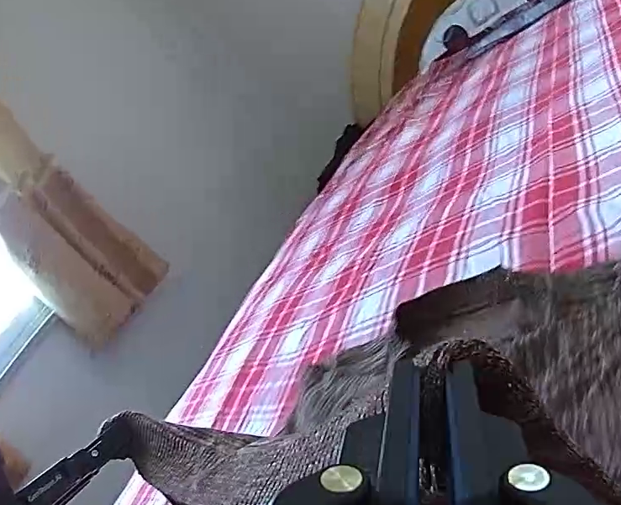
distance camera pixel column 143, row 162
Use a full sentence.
From the lens, pixel column 143, row 162 is about 189.4 centimetres away.
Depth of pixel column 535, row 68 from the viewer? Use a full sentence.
From the viewpoint of this photo, pixel column 535, row 68 is 88.2 centimetres away.
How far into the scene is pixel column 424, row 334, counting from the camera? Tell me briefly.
The scene depth at pixel column 424, row 334 is 47.5 centimetres.
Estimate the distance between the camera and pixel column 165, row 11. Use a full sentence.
The estimated depth of pixel column 165, row 11 from the camera is 217.4 centimetres.
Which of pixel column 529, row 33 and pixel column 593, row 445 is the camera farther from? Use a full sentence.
Between pixel column 529, row 33 and pixel column 593, row 445, the one lying at greater depth is pixel column 529, row 33.
